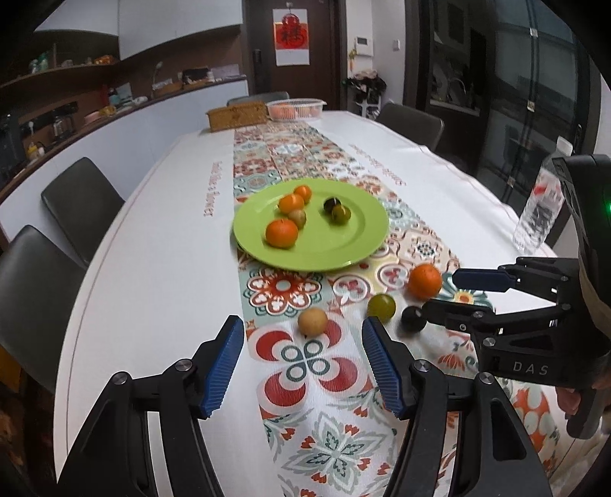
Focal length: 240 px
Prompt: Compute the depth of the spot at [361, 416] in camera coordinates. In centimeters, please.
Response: 16.0 cm

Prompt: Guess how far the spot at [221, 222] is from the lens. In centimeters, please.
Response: 35.8 cm

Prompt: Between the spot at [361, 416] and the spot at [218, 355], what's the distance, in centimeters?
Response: 14.5 cm

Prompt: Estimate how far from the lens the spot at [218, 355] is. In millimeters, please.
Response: 84 mm

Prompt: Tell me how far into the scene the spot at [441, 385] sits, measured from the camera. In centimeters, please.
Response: 6.2 cm

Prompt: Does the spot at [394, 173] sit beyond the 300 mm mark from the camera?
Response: yes

